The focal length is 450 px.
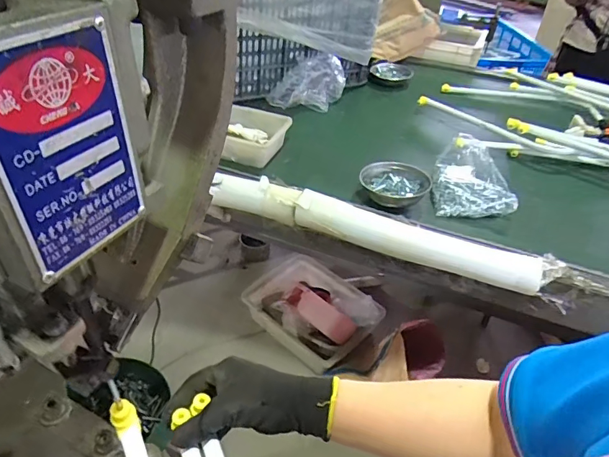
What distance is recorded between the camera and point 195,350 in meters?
1.685

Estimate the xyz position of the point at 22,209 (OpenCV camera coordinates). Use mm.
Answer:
(-123, -8, 195)

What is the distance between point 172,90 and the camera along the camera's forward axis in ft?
0.968

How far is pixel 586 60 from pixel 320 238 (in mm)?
1842

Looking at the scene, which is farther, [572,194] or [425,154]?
[425,154]

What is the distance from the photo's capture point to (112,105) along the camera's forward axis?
0.221 meters

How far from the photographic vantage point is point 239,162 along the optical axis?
1.105 meters

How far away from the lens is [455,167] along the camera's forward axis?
109.2 centimetres

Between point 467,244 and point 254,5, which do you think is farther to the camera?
point 254,5

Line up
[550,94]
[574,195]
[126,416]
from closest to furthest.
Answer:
[126,416] < [574,195] < [550,94]

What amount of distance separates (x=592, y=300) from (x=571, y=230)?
274mm

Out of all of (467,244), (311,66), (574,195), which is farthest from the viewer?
(311,66)

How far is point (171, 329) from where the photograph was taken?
5.479 feet

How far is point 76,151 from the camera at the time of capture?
21.1cm

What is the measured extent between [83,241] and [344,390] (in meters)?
0.278

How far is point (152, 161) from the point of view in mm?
302

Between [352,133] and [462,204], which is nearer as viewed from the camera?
[462,204]

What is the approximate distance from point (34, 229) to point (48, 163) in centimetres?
3.1

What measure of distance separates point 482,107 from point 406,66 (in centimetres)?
35.1

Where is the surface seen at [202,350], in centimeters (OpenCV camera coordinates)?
(-38.6, 46.3, 169.7)

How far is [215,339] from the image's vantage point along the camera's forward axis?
172.8cm

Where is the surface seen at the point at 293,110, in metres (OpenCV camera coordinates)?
(-0.034, -0.356, 1.345)

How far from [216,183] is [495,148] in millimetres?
789
